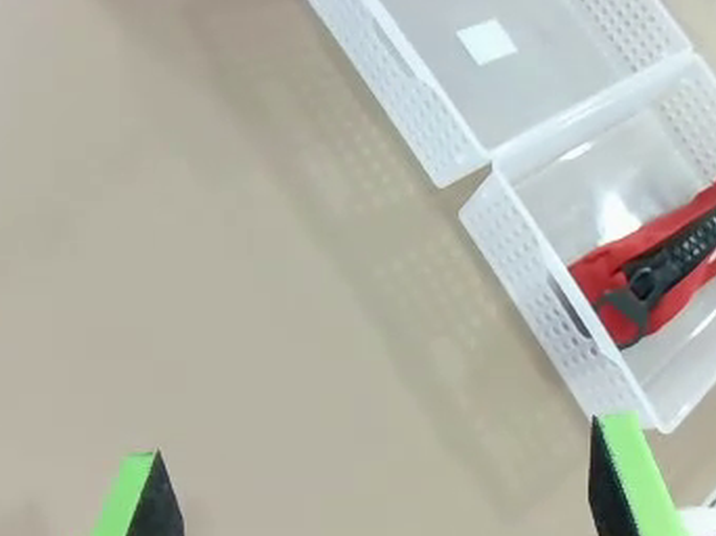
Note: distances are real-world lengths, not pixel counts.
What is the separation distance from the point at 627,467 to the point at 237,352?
0.36m

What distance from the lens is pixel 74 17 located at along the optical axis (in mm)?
488

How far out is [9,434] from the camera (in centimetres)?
38.8

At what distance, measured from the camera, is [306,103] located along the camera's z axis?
53.6cm

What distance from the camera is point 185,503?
16.22 inches

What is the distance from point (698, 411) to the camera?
57.7cm

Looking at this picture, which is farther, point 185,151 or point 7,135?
point 185,151

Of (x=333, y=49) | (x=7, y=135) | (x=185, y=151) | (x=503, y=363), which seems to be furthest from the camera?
(x=333, y=49)

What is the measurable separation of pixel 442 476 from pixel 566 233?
22.0cm

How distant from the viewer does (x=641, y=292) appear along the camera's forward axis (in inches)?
19.22

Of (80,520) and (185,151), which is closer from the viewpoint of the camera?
(80,520)

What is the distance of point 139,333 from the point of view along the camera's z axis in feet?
1.43

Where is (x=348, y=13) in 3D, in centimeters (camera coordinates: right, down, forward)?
(-0.6, -18.4, 53.0)

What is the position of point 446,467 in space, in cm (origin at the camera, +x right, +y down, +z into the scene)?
(5.8, 13.0, 48.0)

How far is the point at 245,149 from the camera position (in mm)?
504

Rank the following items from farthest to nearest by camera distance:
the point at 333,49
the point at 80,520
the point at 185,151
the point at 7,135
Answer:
1. the point at 333,49
2. the point at 185,151
3. the point at 7,135
4. the point at 80,520

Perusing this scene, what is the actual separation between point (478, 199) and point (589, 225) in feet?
0.43

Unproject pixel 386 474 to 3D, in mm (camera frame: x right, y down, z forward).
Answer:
(18, 129, 463)

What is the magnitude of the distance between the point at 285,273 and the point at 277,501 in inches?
5.69

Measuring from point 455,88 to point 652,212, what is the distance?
8.06 inches

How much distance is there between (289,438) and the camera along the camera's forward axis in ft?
1.47

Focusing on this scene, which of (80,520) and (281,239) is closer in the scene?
(80,520)

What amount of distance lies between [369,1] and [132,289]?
0.25 m
